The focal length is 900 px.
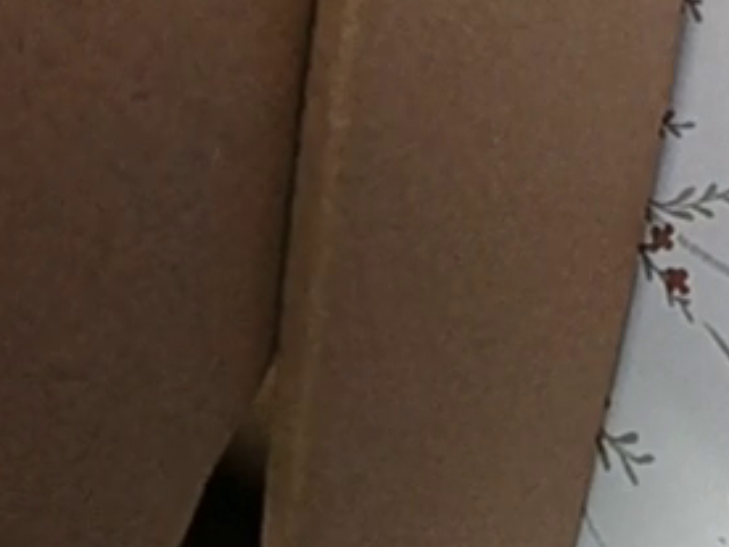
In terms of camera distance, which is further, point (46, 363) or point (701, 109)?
point (701, 109)

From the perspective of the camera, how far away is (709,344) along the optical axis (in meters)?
0.118

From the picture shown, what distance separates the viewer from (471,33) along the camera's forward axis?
0.275 feet

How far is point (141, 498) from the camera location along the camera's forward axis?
2.93 inches

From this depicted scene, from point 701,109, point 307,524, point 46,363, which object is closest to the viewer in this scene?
point 46,363

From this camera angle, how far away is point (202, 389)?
7.6 cm

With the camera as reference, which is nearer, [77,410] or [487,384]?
[77,410]

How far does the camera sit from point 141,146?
6.5 cm

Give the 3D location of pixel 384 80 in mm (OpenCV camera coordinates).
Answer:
(2, -17, 78)

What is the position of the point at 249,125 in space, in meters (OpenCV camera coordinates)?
(-0.009, -0.012, 0.072)

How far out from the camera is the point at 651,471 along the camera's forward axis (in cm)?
12.5

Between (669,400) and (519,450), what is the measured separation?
0.085ft

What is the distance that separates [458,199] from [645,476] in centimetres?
6.1

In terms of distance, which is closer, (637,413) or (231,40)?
(231,40)

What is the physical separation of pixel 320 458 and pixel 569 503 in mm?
58

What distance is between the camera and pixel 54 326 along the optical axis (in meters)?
0.064

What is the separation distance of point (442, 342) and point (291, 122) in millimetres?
31

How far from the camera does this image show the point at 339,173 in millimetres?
77

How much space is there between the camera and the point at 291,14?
71 millimetres

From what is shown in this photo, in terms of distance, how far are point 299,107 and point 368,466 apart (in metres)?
0.038

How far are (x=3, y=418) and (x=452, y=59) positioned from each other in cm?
5.1

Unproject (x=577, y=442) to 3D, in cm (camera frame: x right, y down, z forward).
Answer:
(3.1, 2.4, 12.6)

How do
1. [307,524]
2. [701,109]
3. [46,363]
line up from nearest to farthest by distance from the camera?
[46,363] → [307,524] → [701,109]
